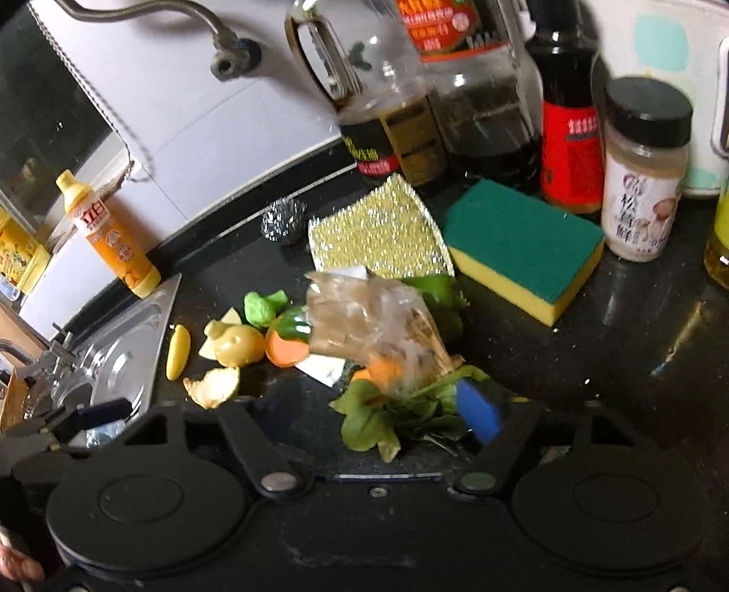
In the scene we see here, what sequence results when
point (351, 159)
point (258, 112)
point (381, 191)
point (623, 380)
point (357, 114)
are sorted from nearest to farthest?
1. point (623, 380)
2. point (381, 191)
3. point (357, 114)
4. point (258, 112)
5. point (351, 159)

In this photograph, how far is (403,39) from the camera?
235 mm

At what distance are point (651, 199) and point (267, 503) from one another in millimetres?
228

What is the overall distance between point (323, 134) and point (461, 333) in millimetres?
320

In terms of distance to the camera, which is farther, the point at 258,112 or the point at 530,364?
the point at 258,112

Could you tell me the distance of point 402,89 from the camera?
0.241 meters

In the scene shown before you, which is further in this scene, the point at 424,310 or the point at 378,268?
the point at 378,268

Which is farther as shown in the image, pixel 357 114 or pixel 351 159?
pixel 351 159

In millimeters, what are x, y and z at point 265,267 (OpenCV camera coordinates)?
(-122, -39, 356)

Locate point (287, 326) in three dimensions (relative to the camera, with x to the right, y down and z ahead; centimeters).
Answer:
(-6.4, 1.7, 23.5)

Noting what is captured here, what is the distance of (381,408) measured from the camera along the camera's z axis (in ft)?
0.584

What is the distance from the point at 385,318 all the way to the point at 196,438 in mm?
114

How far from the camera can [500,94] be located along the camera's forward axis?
20.5cm

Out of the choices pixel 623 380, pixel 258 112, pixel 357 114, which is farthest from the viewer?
pixel 258 112

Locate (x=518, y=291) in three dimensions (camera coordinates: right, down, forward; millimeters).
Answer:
(87, -7, 198)

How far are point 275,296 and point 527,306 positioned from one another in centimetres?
20.8

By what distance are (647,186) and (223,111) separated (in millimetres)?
430

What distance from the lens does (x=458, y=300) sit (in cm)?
20.0

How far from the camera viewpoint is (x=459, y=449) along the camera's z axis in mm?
170

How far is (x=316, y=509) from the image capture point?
4.9 centimetres

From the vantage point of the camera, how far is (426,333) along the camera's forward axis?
0.572 feet

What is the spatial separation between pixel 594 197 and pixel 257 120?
0.373 meters

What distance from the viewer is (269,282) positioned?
337 millimetres
